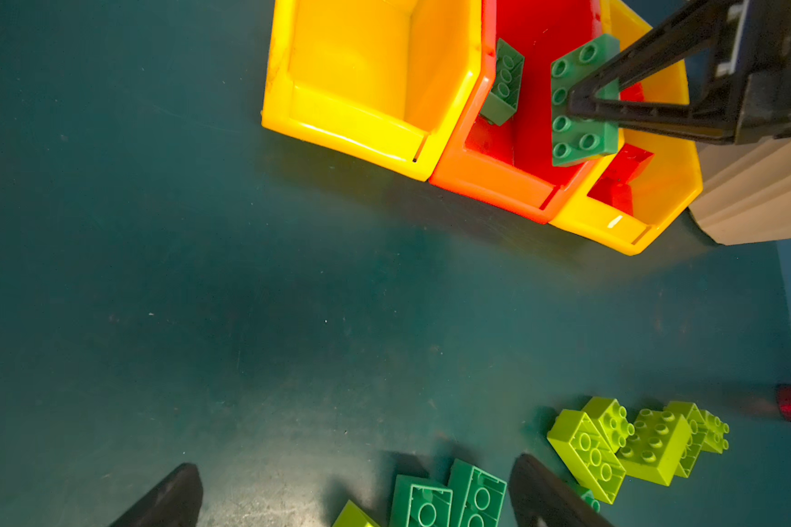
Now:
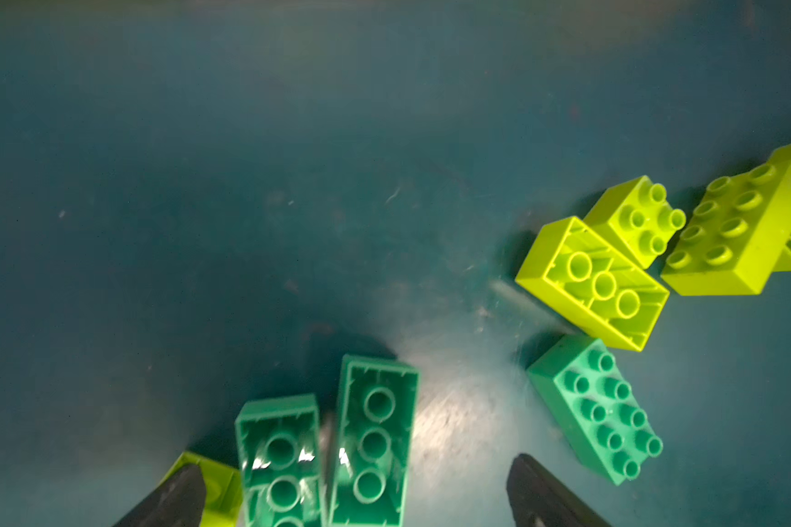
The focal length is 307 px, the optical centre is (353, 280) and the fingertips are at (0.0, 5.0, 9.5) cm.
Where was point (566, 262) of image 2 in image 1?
[579, 437]
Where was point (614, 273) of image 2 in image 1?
[600, 451]
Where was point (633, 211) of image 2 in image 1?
[611, 418]
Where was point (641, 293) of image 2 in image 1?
[612, 468]
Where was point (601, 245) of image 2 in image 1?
[595, 432]
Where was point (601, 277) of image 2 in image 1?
[594, 452]
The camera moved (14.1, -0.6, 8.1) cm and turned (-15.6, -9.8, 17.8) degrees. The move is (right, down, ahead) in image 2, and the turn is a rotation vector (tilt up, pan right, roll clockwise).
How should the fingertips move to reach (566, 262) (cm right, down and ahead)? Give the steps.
Match in image 1: (579, 437)
Lens distortion: small
With the camera's turn undone = (579, 437) rotated by (15.6, 9.8, -17.8) degrees = (681, 272)
Parallax in x = 681 - 566 = 115 px
Pixels from centre = 681 - 353 = 328 px
Depth = (focal length * move right - pixels from centre * move ahead) / parallax = (307 * 14.1 - 328 * 8.1) / 115 = (4328.7 - 2656.8) / 115 = 1671.9 / 115 = 14.5 cm
Right of the camera = (x - centre x) * depth / focal length = (566 - 353) * 14.5 / 307 = 10.1 cm
Down from the camera = (y - centre y) * depth / focal length = (262 - 280) * 14.5 / 307 = -0.9 cm
Offset = (right, down, depth) - fingertips = (10.1, -0.9, 14.5) - (0.0, 5.0, 9.5) = (10.1, -5.9, 5.0) cm
Would the fingertips close on that exact spot? no
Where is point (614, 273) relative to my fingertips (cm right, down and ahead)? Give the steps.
Match in image 1: (600, 451)
Lens distortion: small
With the camera's turn undone = (600, 451) rotated by (15.6, 9.8, -17.8) degrees = (708, 279)
Parallax in x = 708 - 614 = 94 px
Pixels from centre = 708 - 353 = 355 px
Depth = (focal length * move right - pixels from centre * move ahead) / parallax = (307 * 14.1 - 355 * 8.1) / 94 = (4328.7 - 2875.5) / 94 = 1453.2 / 94 = 15.5 cm
Right of the camera = (x - centre x) * depth / focal length = (614 - 353) * 15.5 / 307 = 13.2 cm
Down from the camera = (y - centre y) * depth / focal length = (273 - 280) * 15.5 / 307 = -0.4 cm
Offset = (right, down, depth) - fingertips = (13.2, -0.4, 15.5) - (0.0, 5.0, 9.5) = (13.2, -5.4, 6.0) cm
Would the fingertips close on that exact spot? no
